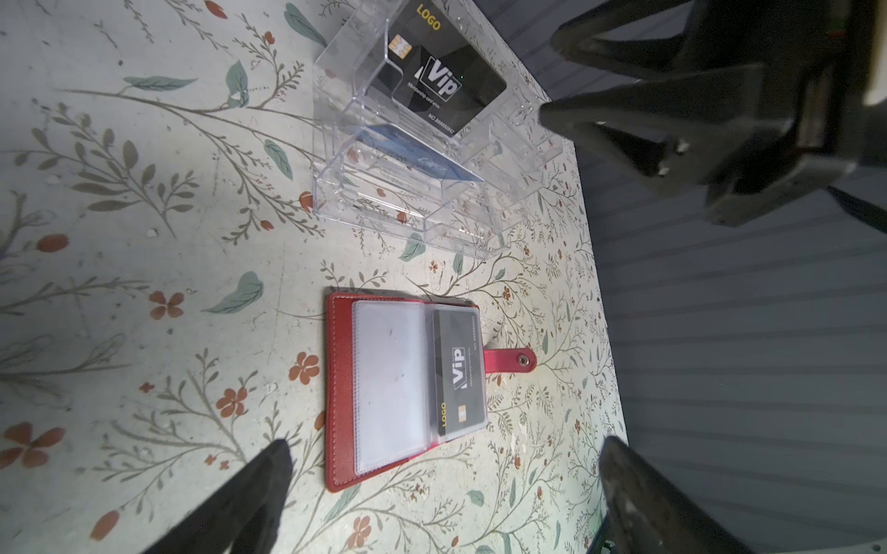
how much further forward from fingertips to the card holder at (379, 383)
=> 3.4 inches
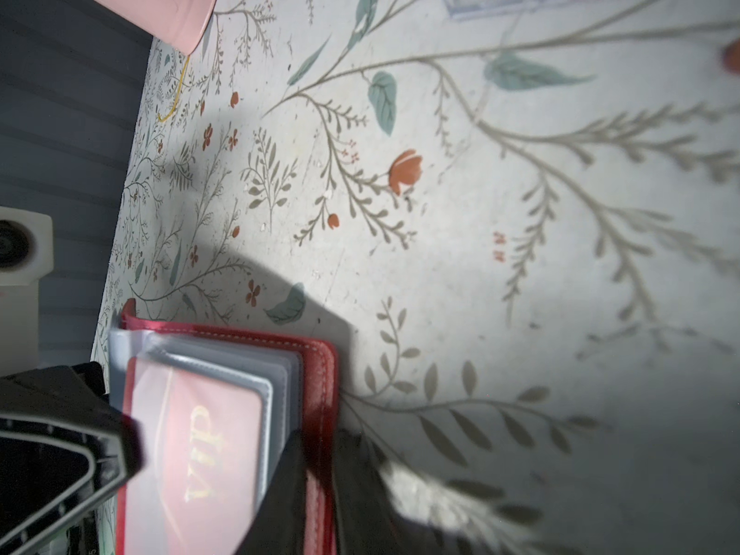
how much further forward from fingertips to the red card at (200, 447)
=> 0.2 inches
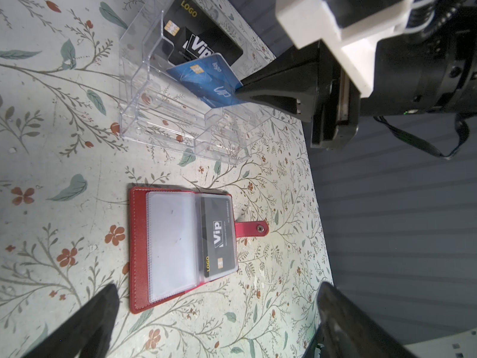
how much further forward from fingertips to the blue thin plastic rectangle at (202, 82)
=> 5.8 inches
